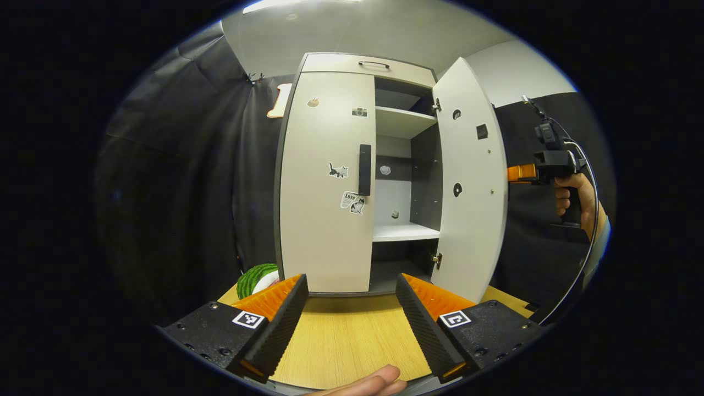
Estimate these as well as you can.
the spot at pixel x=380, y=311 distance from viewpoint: 512 mm.
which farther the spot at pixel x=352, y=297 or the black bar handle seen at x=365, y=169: The spot at pixel x=352, y=297.
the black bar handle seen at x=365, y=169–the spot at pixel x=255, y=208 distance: 686 mm.
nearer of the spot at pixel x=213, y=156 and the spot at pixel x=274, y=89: The spot at pixel x=213, y=156.
